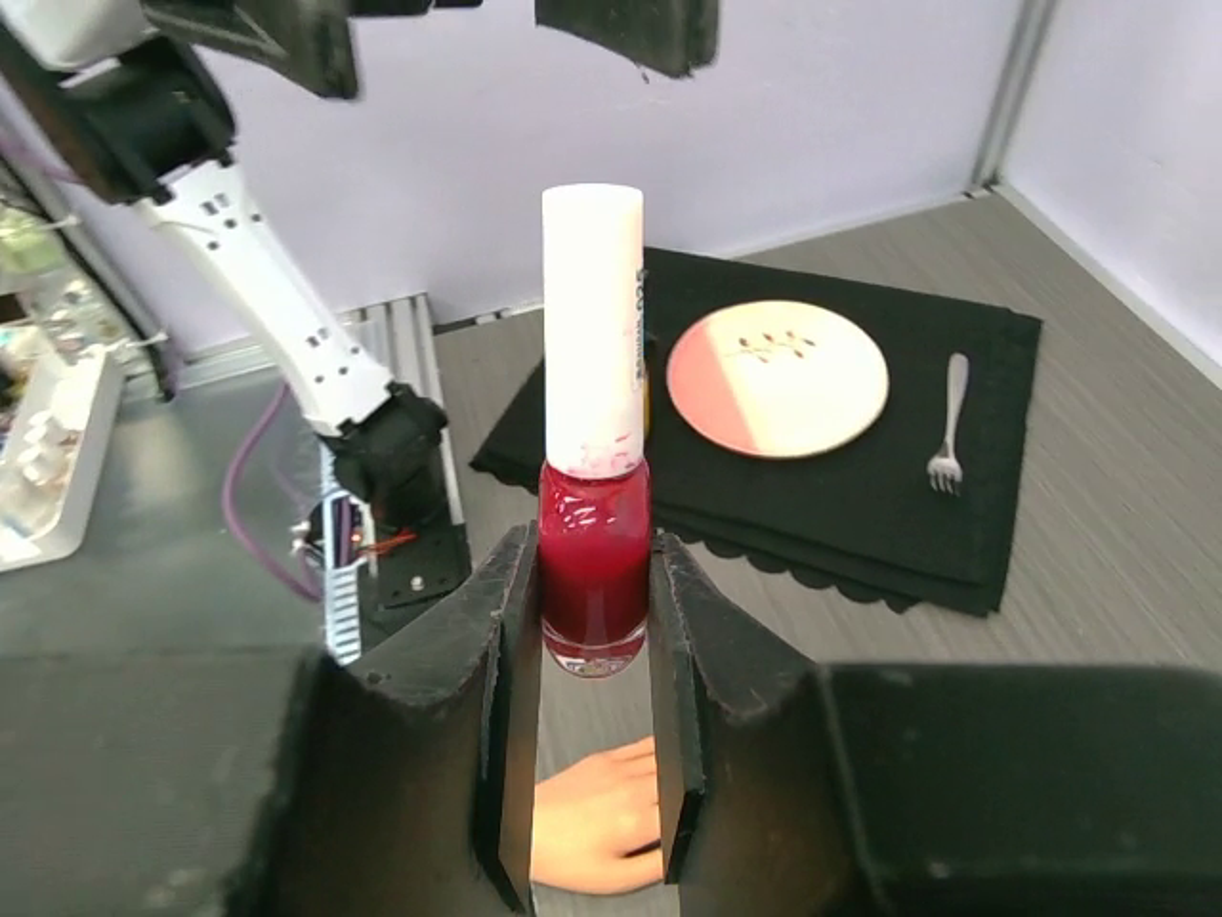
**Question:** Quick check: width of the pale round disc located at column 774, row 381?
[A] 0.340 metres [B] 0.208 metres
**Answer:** B

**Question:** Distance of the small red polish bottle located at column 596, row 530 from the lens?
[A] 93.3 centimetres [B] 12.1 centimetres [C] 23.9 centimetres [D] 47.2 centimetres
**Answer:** B

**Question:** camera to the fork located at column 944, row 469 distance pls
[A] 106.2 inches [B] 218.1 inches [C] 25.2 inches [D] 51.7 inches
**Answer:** C

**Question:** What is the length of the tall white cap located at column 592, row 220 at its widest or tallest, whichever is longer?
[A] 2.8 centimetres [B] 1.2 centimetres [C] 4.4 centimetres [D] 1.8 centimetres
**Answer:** C

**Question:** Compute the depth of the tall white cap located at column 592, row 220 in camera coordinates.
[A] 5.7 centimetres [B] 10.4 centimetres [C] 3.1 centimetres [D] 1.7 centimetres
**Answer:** B

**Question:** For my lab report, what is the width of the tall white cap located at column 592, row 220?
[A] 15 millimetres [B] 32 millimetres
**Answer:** A

